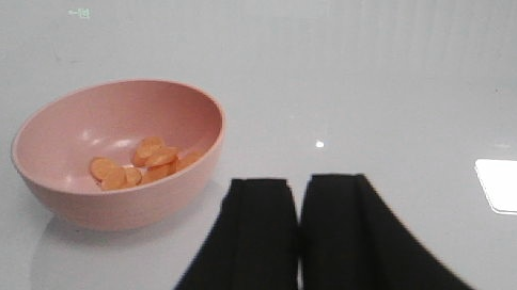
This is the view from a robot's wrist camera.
the bowl at (103, 119) measured width (centimetres):
12.6
the bowl at (103, 119) z distance from camera (centimetres):
40.6
